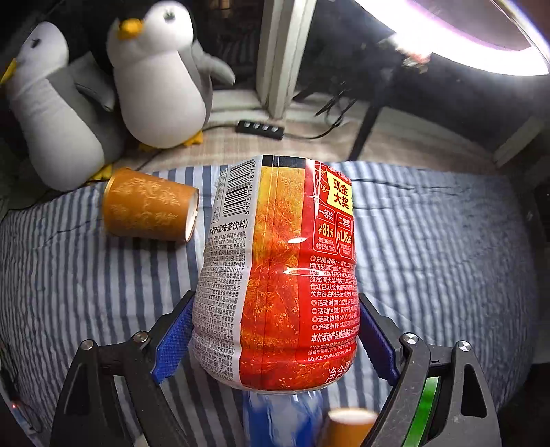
Given the striped bedspread located at (x=429, y=258) and the orange paper cup located at (x=148, y=209), return the one farther from the camera.

striped bedspread

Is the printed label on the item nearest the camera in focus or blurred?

Mostly in focus

What's the depth to the spot at (x=452, y=181)? Use centimetres. A rough figure will do. Digits only.

29

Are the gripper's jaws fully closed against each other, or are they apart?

Apart, around an object

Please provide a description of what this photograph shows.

A gripper holds a red and orange container with Chinese text on its label above a striped cloth, with an orange cup lying on its side and two penguin plush toys behind it.

